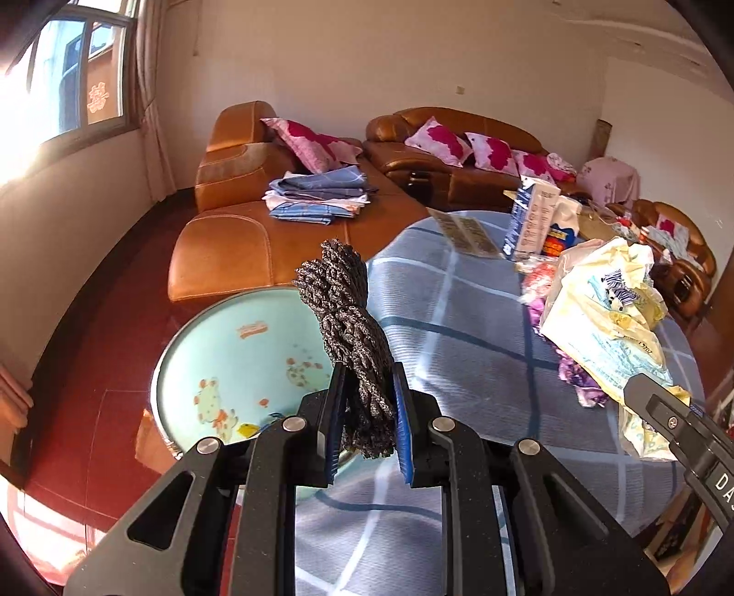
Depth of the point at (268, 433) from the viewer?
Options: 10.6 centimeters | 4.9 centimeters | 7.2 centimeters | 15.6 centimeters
7.2 centimeters
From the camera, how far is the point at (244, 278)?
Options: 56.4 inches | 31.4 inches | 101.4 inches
31.4 inches
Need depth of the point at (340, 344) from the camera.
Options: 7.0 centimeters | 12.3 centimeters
12.3 centimeters
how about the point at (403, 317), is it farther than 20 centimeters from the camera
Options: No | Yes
Yes
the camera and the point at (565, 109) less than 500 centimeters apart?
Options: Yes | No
Yes
